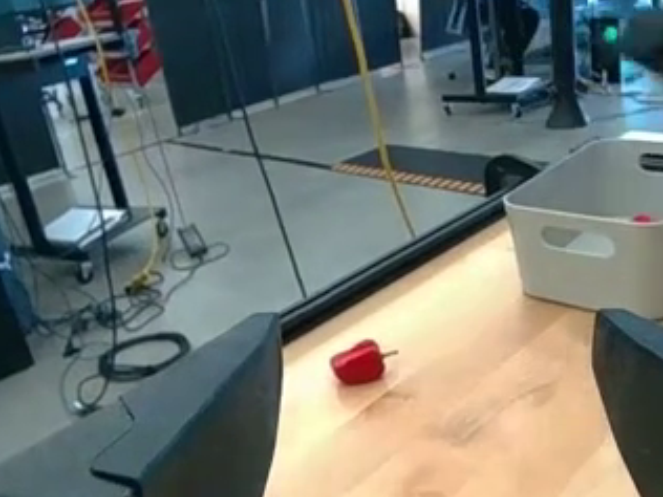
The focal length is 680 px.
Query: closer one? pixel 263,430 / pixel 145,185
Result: pixel 263,430
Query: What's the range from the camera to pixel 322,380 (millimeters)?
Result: approximately 502 millimeters
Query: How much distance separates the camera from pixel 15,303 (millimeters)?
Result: approximately 2791 millimeters
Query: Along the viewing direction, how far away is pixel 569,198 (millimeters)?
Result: approximately 620 millimeters
